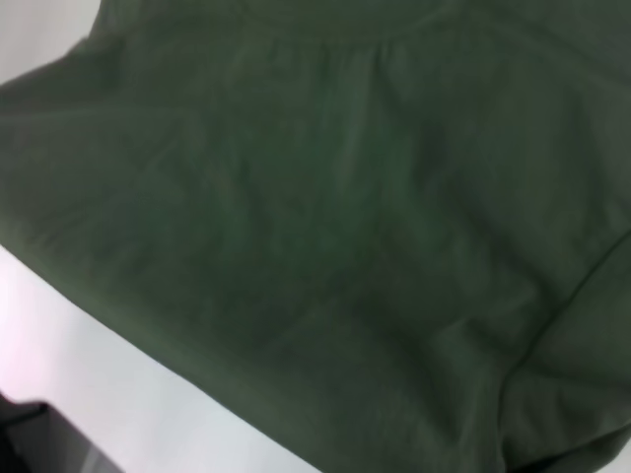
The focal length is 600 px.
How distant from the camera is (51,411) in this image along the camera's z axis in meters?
0.453

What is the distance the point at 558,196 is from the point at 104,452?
33.5 centimetres

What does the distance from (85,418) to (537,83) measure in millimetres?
370

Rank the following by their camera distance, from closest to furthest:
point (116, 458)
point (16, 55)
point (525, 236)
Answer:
point (525, 236)
point (116, 458)
point (16, 55)

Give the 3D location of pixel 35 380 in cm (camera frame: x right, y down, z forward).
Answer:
(-22.4, 11.1, 47.1)

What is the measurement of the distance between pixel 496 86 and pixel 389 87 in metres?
0.062

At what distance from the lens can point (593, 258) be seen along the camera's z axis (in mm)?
272

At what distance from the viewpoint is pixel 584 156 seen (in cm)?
28.6

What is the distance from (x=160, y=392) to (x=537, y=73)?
300 millimetres

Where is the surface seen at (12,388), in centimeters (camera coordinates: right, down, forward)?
(-24.9, 12.1, 48.5)

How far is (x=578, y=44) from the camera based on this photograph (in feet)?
0.982

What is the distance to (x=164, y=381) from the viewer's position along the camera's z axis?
39.7cm

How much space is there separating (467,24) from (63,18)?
0.424 metres

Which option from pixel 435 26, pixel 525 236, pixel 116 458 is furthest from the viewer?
pixel 116 458

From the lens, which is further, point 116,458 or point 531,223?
point 116,458

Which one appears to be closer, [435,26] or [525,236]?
[525,236]

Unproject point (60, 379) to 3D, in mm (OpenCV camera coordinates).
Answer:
(-197, 107, 456)

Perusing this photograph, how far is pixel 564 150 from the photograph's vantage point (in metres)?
0.292

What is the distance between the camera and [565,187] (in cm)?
28.7

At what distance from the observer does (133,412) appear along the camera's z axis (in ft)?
1.335

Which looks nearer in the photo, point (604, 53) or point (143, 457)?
point (604, 53)

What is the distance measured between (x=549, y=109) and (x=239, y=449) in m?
0.254

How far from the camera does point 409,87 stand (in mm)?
345
